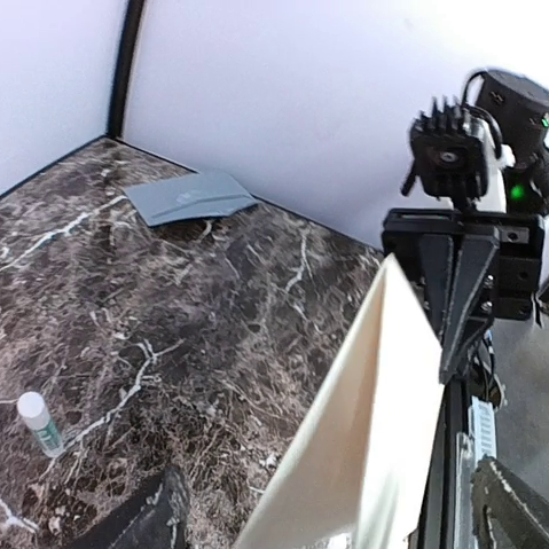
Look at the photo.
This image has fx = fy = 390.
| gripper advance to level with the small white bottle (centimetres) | 11 |
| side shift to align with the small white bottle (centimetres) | left: 22 |
